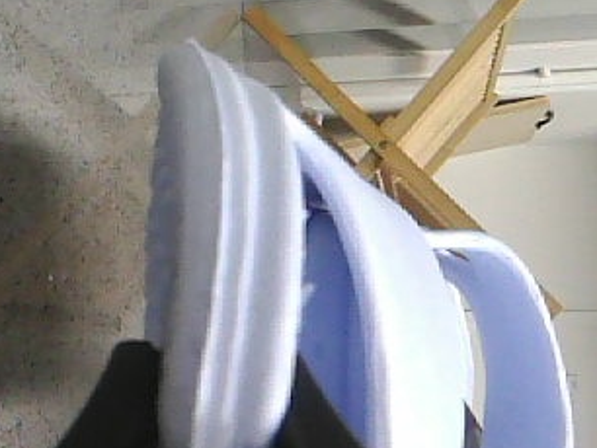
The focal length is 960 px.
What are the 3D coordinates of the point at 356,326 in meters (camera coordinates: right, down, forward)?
(0.009, 0.015, 0.150)

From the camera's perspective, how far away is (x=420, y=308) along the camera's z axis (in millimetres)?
159

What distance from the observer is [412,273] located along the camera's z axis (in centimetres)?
16.0

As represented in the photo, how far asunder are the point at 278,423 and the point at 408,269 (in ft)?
0.22

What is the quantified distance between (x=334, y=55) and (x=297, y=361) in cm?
127.3

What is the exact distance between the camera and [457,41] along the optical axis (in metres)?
1.31

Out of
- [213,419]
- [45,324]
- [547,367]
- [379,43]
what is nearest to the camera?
[213,419]

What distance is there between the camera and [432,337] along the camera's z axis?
16.0cm

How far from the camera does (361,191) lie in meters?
0.15

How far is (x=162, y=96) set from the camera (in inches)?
4.94

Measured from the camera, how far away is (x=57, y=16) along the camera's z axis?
43.0 cm

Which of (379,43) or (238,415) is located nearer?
(238,415)

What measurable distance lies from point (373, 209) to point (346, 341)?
0.02m

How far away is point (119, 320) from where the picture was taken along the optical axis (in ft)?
1.74

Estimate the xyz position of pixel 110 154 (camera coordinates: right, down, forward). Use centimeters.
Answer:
(-10.1, -3.7, 51.1)

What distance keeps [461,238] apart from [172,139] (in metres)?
0.21

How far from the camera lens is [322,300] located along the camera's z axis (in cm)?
15.4

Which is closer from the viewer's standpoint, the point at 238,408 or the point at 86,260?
the point at 238,408

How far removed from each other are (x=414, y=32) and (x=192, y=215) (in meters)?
1.21

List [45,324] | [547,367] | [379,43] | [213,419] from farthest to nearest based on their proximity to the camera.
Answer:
[379,43], [45,324], [547,367], [213,419]

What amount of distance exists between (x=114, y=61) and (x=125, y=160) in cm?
5.8

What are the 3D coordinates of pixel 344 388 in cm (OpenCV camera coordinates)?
(0.7, 2.5, 15.1)

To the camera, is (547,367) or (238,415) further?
(547,367)
